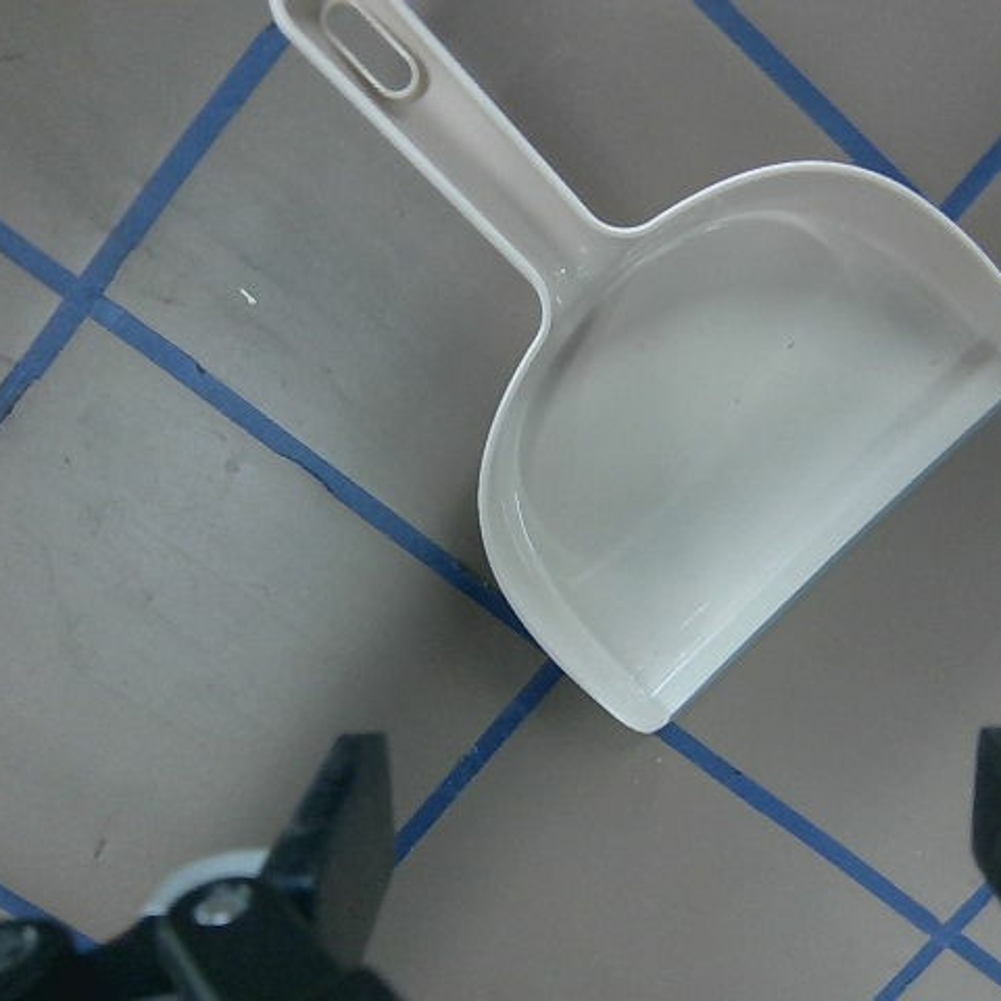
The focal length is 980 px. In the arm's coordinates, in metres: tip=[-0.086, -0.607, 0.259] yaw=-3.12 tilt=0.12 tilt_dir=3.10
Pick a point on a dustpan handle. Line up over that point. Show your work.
Dustpan handle: at (434, 113)
Where the gripper would land: (578, 464)
Gap right in the image ≈ -0.048 m
Gap up in the image ≈ 0.128 m
Image right, in the arm's axes = (cos(yaw), sin(yaw)) = (cos(-3.12), sin(-3.12)) = (-1.000, -0.022)
Image up, in the arm's axes = (-sin(yaw), cos(yaw)) = (0.022, -1.000)
Move = gap right × image right + gap up × image up = -0.048 × (-1.000, -0.022) + 0.128 × (0.022, -1.000) = (0.051, -0.127) m
Goal = tip + move = (-0.086, -0.607) + (0.051, -0.127) = (-0.035, -0.734) m
Length of the move = √(0.051² + (-0.127)²) = 0.137 m
Lined up already (within 0.02 m)? 0.137 ≥ 0.02, so no
